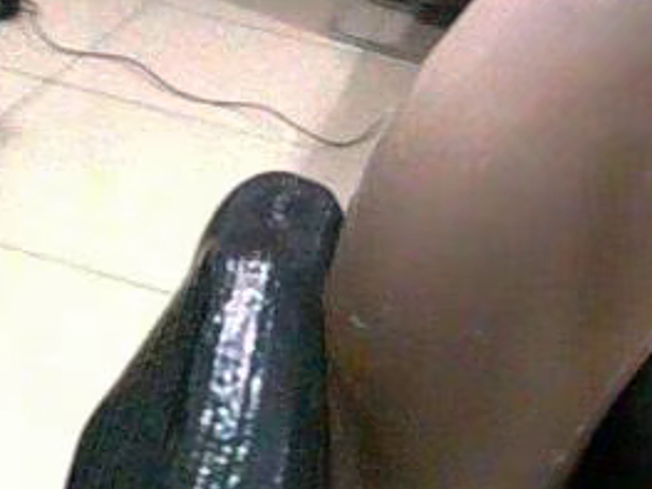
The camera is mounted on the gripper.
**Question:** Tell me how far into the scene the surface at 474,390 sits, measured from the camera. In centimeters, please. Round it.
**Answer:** Approx. 6 centimeters

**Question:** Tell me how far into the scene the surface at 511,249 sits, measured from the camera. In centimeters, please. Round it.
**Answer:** Approx. 6 centimeters

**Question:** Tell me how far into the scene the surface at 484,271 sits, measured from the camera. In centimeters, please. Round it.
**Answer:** Approx. 6 centimeters

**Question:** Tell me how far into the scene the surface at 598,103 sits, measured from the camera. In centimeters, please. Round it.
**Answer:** Approx. 6 centimeters

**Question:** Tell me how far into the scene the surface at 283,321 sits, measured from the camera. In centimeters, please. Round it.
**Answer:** Approx. 7 centimeters

